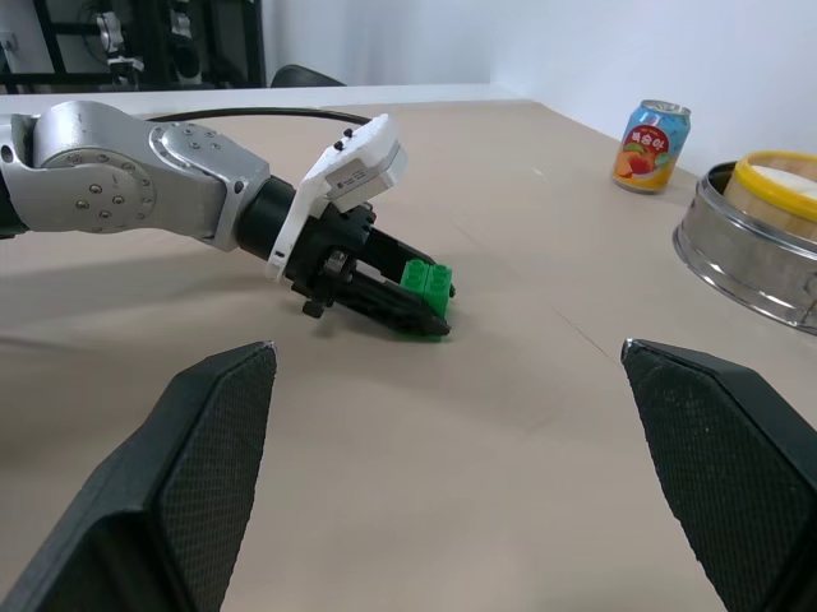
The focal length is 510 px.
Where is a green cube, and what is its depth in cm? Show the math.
Pixel: (429, 281)
Edge pixels: (400, 281), (450, 293)
Apparent span = √((450 − 400)² + (293 − 281)²) = 51 px
Physical span ≈ 3.1 cm
Depth = focal length × physical span ÷ apparent span = 510 × 3.1 ÷ 51 = 31.0 cm
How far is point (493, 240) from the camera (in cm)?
43.2
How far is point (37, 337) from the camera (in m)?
0.28
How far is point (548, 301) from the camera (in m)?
0.36
